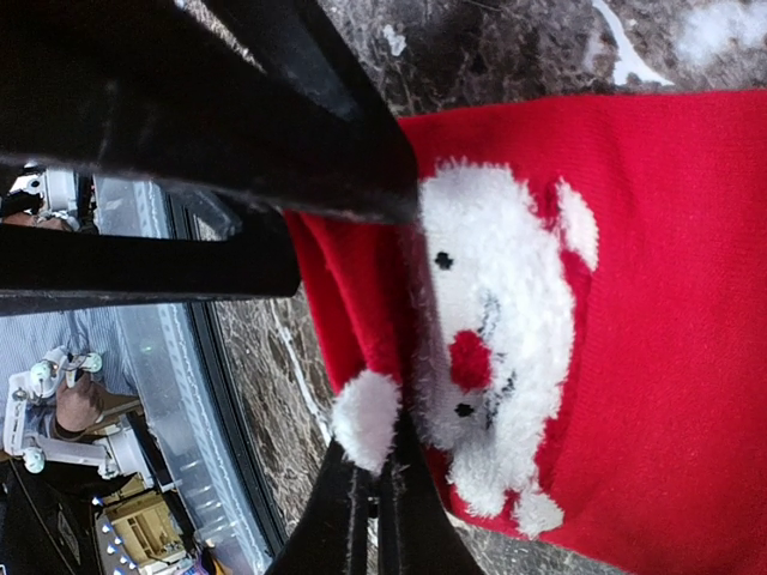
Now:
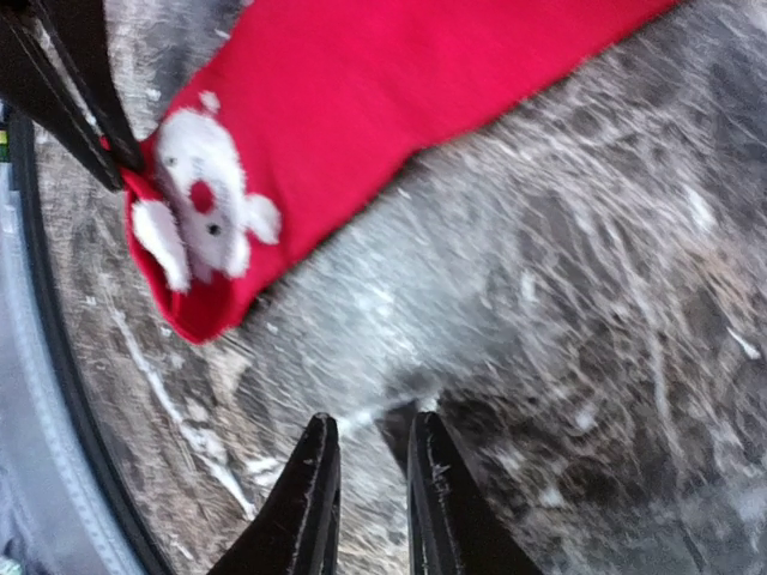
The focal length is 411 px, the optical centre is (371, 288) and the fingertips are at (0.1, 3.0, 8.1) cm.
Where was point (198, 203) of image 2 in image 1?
[460, 370]
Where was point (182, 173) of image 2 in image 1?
[455, 295]
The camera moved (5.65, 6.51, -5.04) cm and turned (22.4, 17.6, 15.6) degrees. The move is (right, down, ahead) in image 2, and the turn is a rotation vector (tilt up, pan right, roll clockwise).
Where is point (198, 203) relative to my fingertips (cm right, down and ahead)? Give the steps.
In image 1: (460, 370)
Lens distortion: noticeable, but triangulation still works here
With the camera's turn undone = (460, 370) rotated by (-22.4, -17.6, -15.6) degrees = (382, 540)
Disparity in y = 540 - 203 = 337 px
Pixels from centre = 540 - 288 = 252 px
Depth = (focal length * move down - pixels from centre * move ahead) / disparity = (411 * 6.51 - 252 * (-5.04)) / 337 = (2675.61 - (-1270.08)) / 337 = 3945.69 / 337 = 11.7 cm
Right of the camera: about -5.3 cm
Down from the camera: about -2.6 cm
Offset = (right, down, depth) - fingertips = (-5.3, -2.6, 11.7) - (0.1, 3.0, 8.1) = (-5.4, -5.6, 3.6) cm
Between the fingers? no
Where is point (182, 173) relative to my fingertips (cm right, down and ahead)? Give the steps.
In image 1: (455, 295)
Lens distortion: noticeable, but triangulation still works here
With the camera's turn undone = (455, 295) rotated by (-22.4, -17.6, -15.6) degrees = (351, 456)
Disparity in y = 456 - 173 = 283 px
Pixels from centre = 456 - 288 = 168 px
Depth = (focal length * move down - pixels from centre * move ahead) / disparity = (411 * 6.51 - 168 * (-5.04)) / 283 = (2675.61 - (-846.72)) / 283 = 3522.33 / 283 = 12.4 cm
Right of the camera: about -6.3 cm
Down from the camera: about -3.9 cm
Offset = (right, down, depth) - fingertips = (-6.3, -3.9, 12.4) - (0.1, 3.0, 8.1) = (-6.4, -6.9, 4.3) cm
Between the fingers? no
